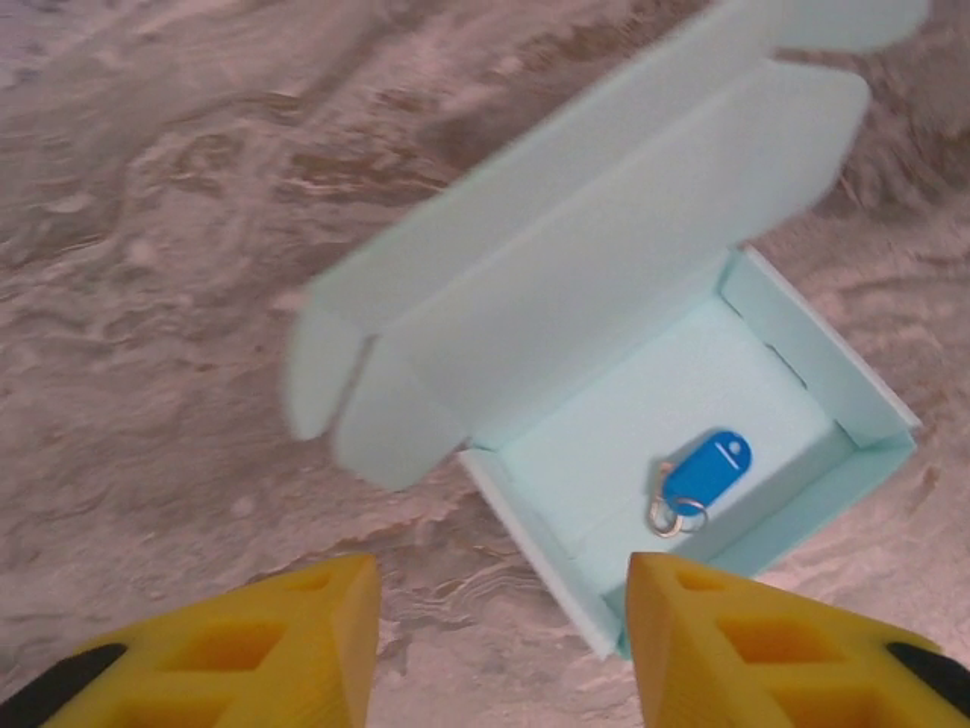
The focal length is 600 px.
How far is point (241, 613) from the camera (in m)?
0.07
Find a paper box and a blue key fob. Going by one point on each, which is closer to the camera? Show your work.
Paper box: pixel (570, 317), depth: about 22.9 cm
Blue key fob: pixel (716, 466), depth: about 27.1 cm
Comparison: 22.9 < 27.1
Closer to the camera: paper box
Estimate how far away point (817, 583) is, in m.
0.26
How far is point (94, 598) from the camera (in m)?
0.30
